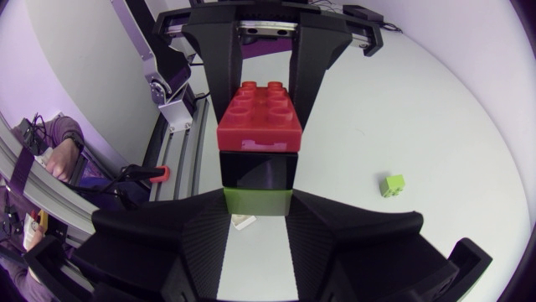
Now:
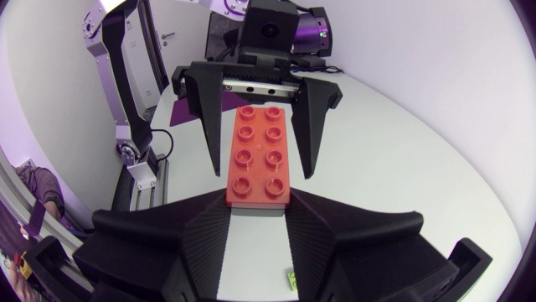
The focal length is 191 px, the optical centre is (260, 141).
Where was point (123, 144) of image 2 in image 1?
[152, 80]
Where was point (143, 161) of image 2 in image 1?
[178, 99]
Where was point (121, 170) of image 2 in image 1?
[158, 116]
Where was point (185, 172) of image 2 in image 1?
hidden
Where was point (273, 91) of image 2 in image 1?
moved
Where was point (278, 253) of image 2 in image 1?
hidden
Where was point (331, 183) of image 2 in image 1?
[393, 146]
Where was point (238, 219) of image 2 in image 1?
hidden
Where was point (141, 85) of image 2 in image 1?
hidden
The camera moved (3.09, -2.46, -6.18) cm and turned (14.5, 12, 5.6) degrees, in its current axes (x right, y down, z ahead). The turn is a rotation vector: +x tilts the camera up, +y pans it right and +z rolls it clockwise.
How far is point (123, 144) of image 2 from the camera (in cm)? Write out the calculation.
In image 1: (152, 80)
Lens distortion: too large to triangulate
Depth ≈ 32.5 cm
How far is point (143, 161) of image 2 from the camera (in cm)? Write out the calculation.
In image 1: (178, 99)
Lens distortion: too large to triangulate
Depth ≈ 37.0 cm
